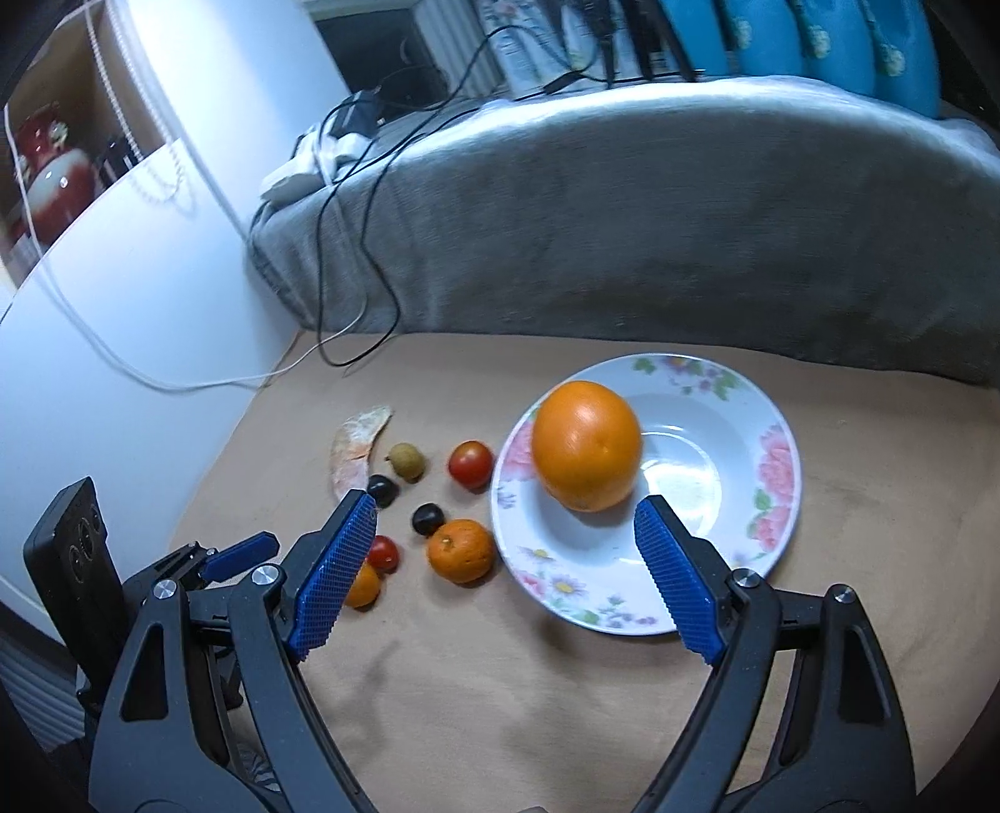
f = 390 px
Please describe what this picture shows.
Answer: A gripper with blue pads reaches over a brown surface holding a flowered plate and various small round fruits, with a grey cloth and cables behind.
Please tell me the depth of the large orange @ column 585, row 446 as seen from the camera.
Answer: 0.188 meters.
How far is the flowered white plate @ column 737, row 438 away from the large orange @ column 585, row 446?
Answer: 0.099 meters.
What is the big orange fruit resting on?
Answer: a white plate with flowers
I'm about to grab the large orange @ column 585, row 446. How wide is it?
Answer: 0.062 meters.
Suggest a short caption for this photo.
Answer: Robot gripper over scattered fruit
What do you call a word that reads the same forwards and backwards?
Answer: It is called a palindrome.
